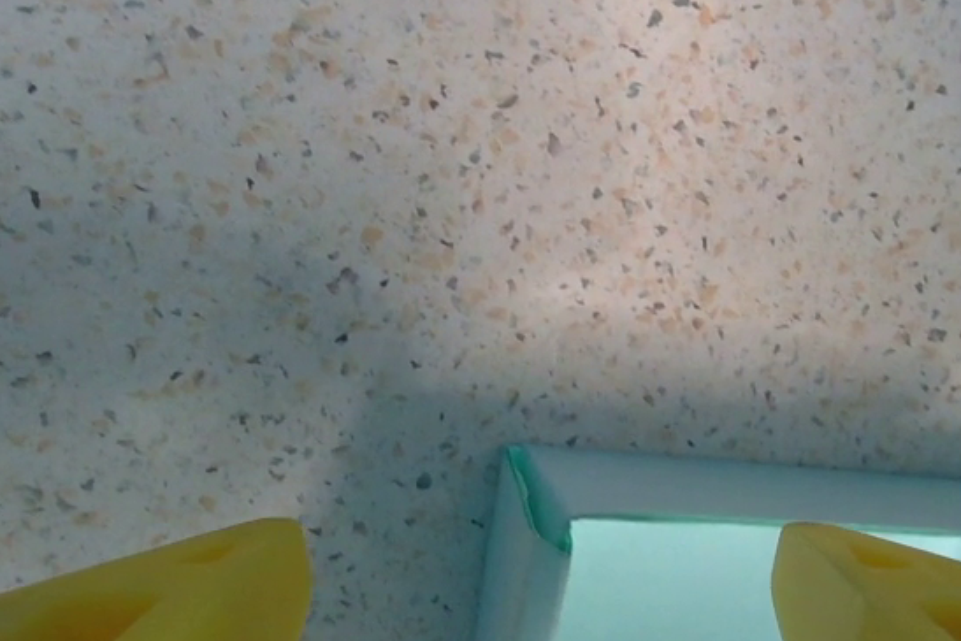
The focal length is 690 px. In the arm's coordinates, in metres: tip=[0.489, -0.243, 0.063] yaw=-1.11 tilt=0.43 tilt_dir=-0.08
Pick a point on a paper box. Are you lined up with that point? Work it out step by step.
Paper box: pixel (671, 624)
Going straight down, the gripper lands at: (509, 495)
Offset right in the picture ≈ 0.041 m
Offset up in the picture ≈ -0.043 m
Picture right, in the arm's axes = (cos(yaw), sin(yaw)) = (cos(-1.11), sin(-1.11)) = (0.445, -0.896)
Picture up, in the arm's axes = (-sin(yaw), cos(yaw)) = (0.896, 0.445)
Move = offset right · picture right + offset up · picture up = 0.041 · (0.445, -0.896) + (-0.043) · (0.896, 0.445) = (-0.020, -0.056) m
New position = tip + move = (0.489, -0.243) + (-0.020, -0.056) = (0.469, -0.299) m
Length of the move = √((-0.020)² + (-0.056)²) = 0.059 m
Lined up (within 0.02 m)? 0.059 ≥ 0.02, so no
